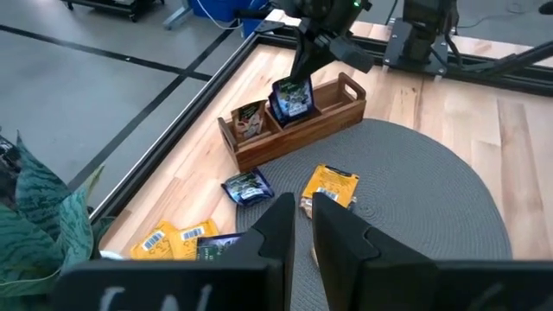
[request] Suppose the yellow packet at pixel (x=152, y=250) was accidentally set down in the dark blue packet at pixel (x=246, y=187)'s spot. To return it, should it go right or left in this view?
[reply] Left
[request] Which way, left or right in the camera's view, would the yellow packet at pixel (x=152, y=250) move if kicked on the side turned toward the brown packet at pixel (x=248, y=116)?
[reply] Left
